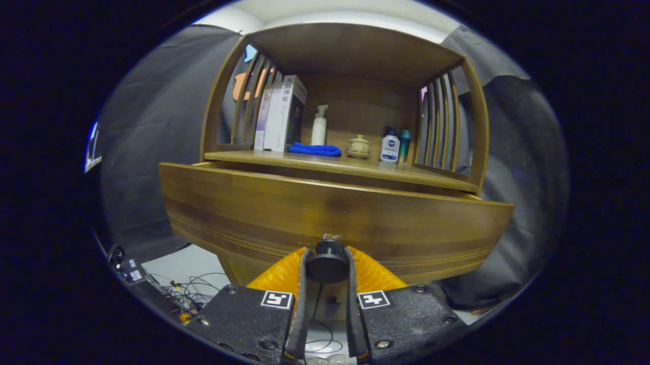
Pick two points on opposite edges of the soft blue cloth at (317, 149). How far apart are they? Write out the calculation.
Real size ≈ 14.0 cm
Edges: (289, 147), (340, 151)
Size in pixels = √((340 − 289)² + (151 − 147)²) = 51 px
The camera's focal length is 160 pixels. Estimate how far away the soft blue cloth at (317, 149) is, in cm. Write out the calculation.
Distance from the camera = focal length × real size ÷ size in pixels = 160 × 14.0 ÷ 51 = 43.9 cm
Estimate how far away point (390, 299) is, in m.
0.055
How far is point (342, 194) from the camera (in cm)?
13.9
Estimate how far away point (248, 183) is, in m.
0.141
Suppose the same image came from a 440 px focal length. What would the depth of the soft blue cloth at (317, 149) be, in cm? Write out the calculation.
Distance from the camera = focal length × real size ÷ size in pixels = 440 × 14.0 ÷ 51 = 120.8 cm
